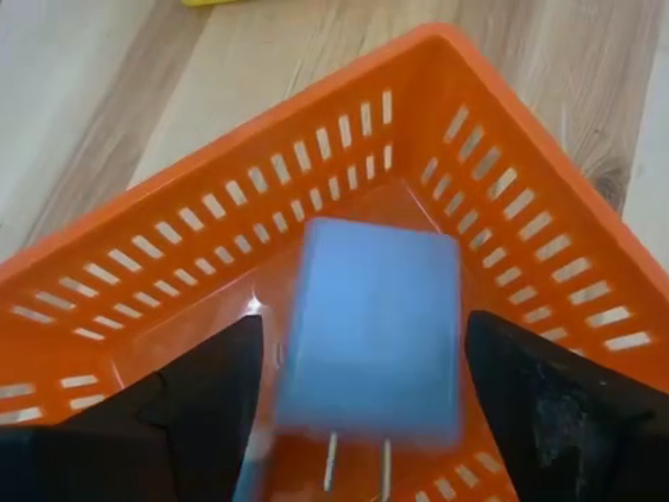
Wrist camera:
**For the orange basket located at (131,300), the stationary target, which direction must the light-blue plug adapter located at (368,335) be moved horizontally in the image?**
left

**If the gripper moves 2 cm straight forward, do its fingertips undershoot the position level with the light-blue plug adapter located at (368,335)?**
no

